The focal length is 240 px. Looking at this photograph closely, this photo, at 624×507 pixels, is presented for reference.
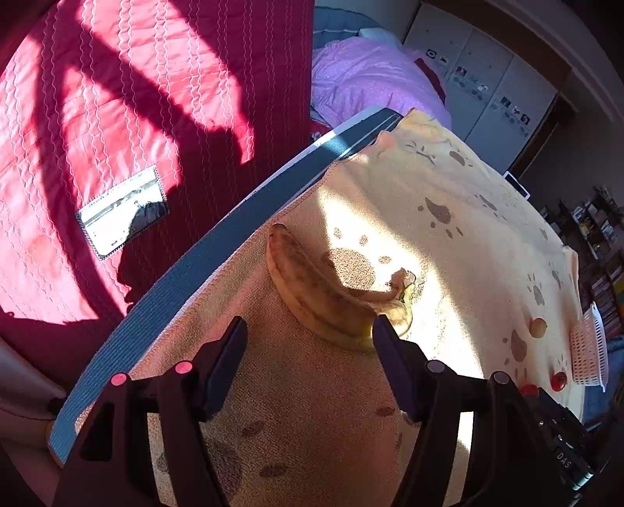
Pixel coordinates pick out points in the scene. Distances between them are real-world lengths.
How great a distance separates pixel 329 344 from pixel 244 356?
53 millimetres

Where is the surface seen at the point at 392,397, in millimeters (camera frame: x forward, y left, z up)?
(131, -54, -91)

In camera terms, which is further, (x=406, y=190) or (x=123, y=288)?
(x=123, y=288)

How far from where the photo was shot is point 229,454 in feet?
0.28

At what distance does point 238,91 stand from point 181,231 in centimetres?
49.3

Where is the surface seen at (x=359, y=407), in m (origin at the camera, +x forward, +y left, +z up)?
(0.123, -0.030, -0.091)

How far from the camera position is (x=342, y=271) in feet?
0.57

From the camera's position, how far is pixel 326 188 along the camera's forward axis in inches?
9.03

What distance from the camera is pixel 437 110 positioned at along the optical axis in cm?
85.5

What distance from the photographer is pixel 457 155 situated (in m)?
0.41

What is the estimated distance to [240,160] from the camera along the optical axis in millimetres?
777

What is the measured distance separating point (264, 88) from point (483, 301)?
0.87 meters

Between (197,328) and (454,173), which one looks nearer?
(197,328)

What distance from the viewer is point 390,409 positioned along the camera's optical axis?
0.412 ft

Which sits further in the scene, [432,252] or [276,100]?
[276,100]

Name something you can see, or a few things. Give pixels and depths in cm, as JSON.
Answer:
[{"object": "banana", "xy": [312, 289], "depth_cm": 13.8}, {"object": "tabletop", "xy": [218, 250], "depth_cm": 16.9}]

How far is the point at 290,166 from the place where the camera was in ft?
0.83

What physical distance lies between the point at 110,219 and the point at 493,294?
77.7 centimetres
